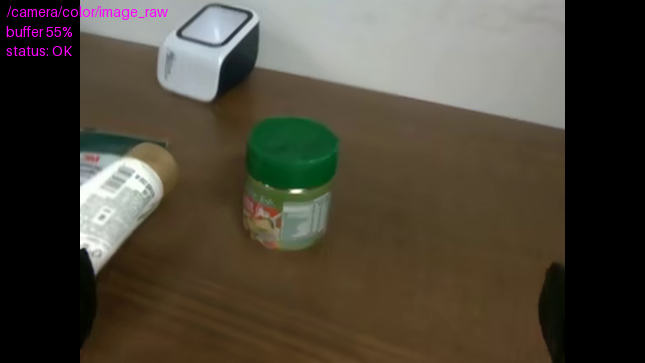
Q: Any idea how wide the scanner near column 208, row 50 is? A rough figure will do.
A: 0.12 metres
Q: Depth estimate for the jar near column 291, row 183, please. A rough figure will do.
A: 0.31 metres
